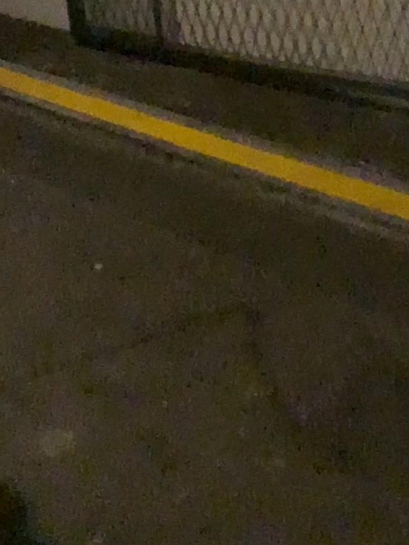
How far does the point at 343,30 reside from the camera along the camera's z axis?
165 inches

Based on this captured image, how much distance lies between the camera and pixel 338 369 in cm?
270

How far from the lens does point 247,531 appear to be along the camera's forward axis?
222cm

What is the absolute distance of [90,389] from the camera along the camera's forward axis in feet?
8.93

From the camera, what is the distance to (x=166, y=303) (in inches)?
121

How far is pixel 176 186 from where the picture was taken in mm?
3802

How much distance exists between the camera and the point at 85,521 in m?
2.30

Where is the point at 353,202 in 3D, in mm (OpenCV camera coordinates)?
(490, -228, 3485)

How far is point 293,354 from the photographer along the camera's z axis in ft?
9.13

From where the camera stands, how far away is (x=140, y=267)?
130 inches

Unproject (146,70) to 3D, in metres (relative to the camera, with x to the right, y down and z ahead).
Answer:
(-0.28, -0.94, 4.94)
